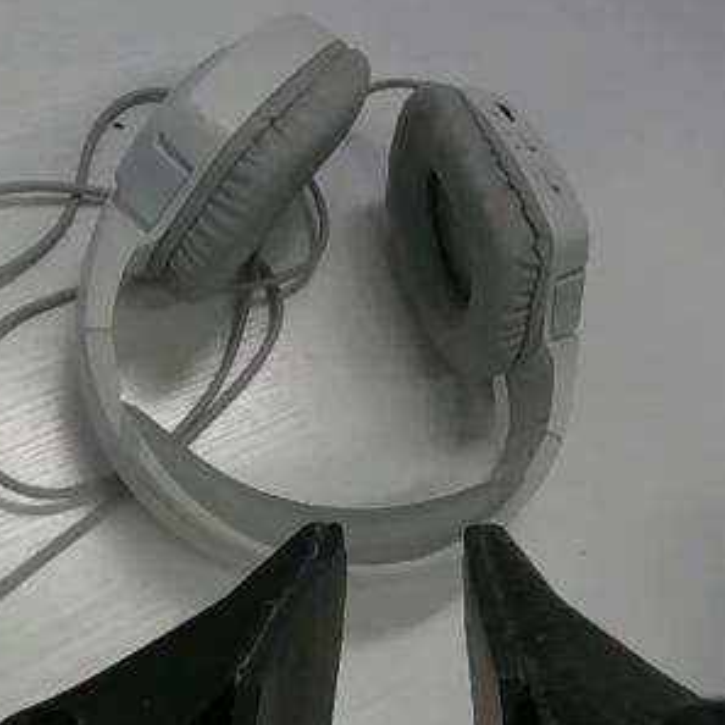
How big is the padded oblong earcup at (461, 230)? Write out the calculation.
Real size ≈ 11.0 cm
Edge pixels: (402, 112), (522, 352)
Apparent size = √((522 - 402)² + (352 - 112)²) = 268 px
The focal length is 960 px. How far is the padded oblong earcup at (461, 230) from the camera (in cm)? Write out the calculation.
Distance from the camera = focal length · real size / apparent size = 960 · 11.0 / 268 = 39.4 cm
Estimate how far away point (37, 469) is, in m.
0.33
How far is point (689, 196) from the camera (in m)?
0.53
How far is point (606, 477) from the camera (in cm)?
43.5
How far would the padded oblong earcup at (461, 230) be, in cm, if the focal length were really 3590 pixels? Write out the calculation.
Distance from the camera = focal length · real size / apparent size = 3590 · 11.0 / 268 = 147.4 cm
